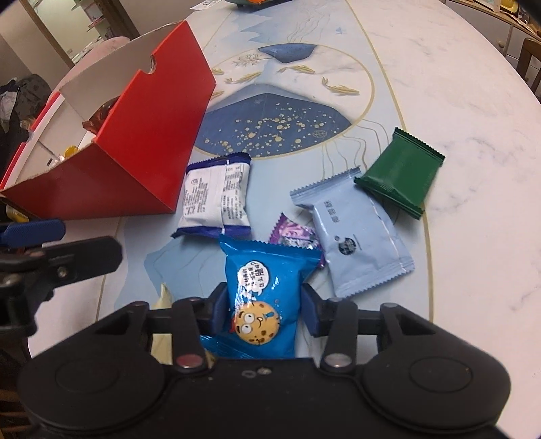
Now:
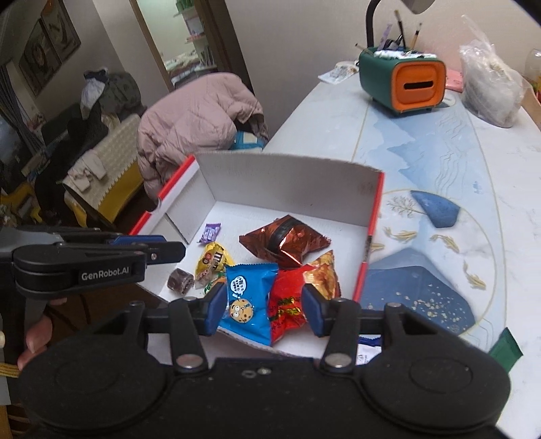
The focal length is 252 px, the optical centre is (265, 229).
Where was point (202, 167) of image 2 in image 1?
[67, 98]
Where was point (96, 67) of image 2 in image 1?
[6, 80]
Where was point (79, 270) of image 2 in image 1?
on the gripper
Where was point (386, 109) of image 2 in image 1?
[247, 8]
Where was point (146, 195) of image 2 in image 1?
hidden
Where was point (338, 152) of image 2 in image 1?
hidden
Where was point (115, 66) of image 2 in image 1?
[23, 72]
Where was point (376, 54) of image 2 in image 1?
out of view
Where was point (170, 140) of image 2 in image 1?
hidden
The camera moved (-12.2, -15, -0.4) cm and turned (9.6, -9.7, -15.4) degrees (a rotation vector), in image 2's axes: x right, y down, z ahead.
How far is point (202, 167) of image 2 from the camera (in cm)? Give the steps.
Match in image 1: (67, 98)
Lens distortion: too large to triangulate
Estimated depth: about 38.3 cm
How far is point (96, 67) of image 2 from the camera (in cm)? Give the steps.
Match in image 1: (6, 80)
Lens distortion: too large to triangulate
Estimated depth: about 133.7 cm
